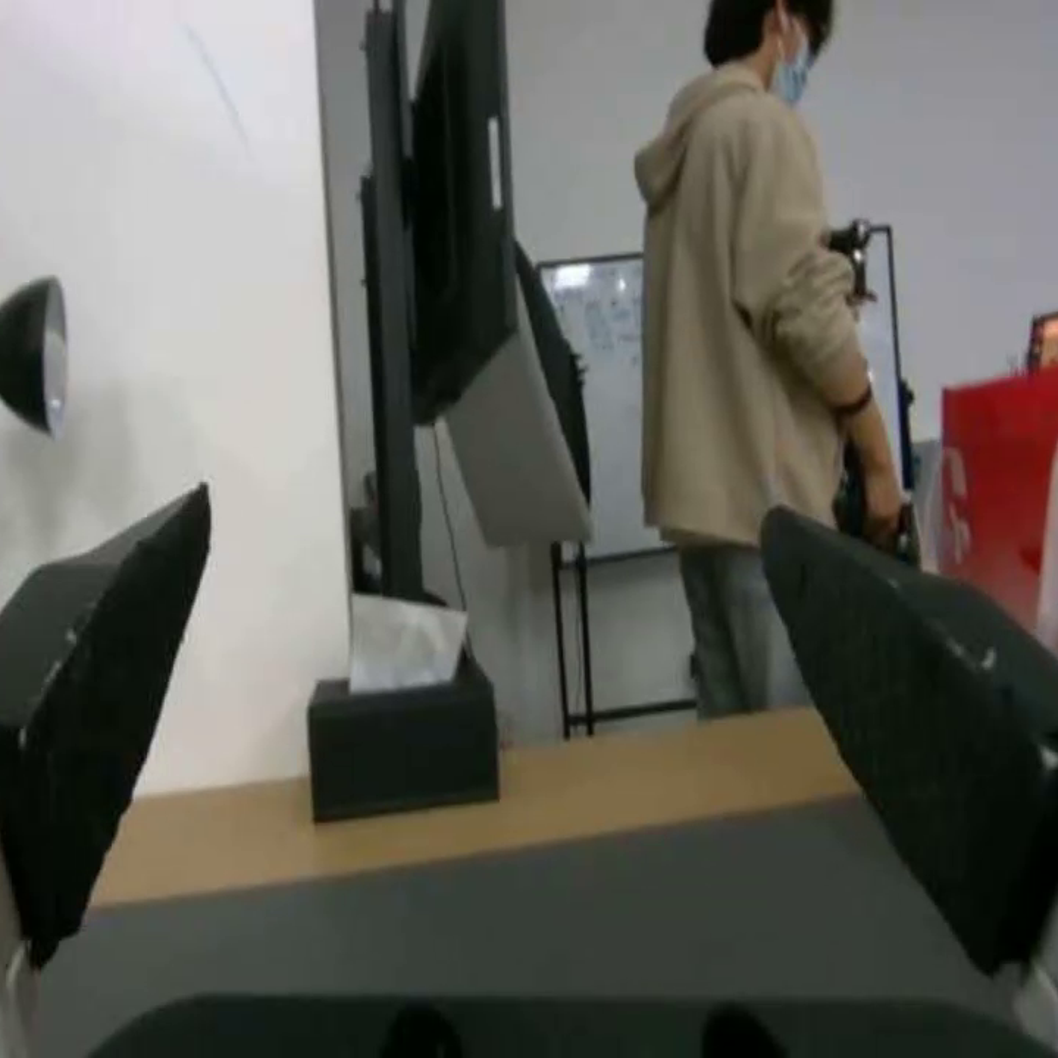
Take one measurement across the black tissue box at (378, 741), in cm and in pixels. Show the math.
True size ≈ 19.6 cm
Opposite edges: (311, 751), (496, 726)
Size in pixels = √((496 − 311)² + (751 − 726)²) = 187 px
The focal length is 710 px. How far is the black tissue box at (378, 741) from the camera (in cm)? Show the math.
Distance from the camera = focal length × true size / size in pixels = 710 × 19.6 / 187 = 74.4 cm
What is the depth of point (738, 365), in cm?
131.9
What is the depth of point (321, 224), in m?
0.912
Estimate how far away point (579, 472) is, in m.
1.986
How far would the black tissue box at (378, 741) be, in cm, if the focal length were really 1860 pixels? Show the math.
Distance from the camera = focal length × true size / size in pixels = 1860 × 19.6 / 187 = 195.0 cm
